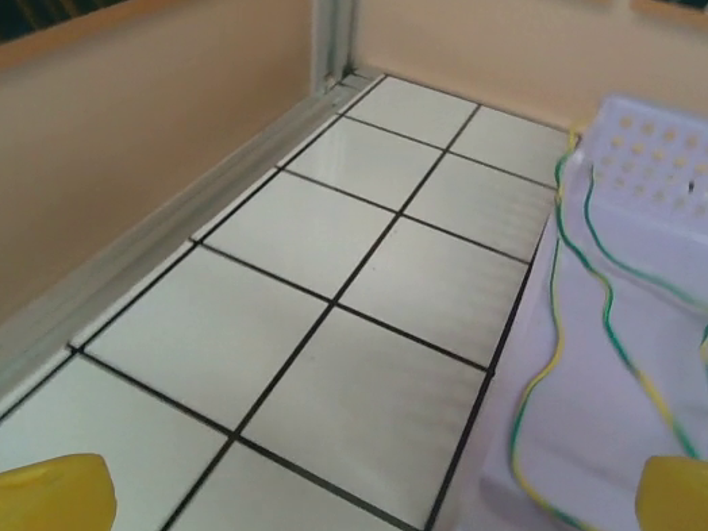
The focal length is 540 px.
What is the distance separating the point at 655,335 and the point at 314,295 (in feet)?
0.688

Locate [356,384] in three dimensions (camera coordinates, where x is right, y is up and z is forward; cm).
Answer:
(0.1, -6.3, 28.0)

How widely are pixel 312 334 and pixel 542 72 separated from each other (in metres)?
0.370

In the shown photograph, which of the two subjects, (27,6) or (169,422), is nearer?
(169,422)

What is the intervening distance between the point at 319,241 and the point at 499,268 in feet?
0.396

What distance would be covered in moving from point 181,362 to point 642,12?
45.8 centimetres

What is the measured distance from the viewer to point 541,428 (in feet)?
0.873

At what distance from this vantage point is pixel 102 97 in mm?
347

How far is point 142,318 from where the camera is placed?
0.300 meters

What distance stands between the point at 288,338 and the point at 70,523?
216 millimetres

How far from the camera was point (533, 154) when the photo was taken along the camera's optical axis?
460mm

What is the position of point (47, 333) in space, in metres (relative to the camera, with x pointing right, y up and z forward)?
(-0.165, -0.037, 0.289)

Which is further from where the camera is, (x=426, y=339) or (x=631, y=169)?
(x=631, y=169)

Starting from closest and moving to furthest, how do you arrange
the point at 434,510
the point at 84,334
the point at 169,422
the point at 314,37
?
the point at 434,510 → the point at 169,422 → the point at 84,334 → the point at 314,37

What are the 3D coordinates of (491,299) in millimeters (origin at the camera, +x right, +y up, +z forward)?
(86, -21, 332)

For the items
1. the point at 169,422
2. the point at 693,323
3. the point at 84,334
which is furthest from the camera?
the point at 693,323

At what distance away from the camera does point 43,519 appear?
0.077 metres

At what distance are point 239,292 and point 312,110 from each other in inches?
9.30

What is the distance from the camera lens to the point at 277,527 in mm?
225

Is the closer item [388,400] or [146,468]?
[146,468]

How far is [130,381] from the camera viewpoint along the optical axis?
0.270 m

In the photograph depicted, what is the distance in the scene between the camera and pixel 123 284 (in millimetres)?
317

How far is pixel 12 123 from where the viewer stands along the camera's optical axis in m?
0.302
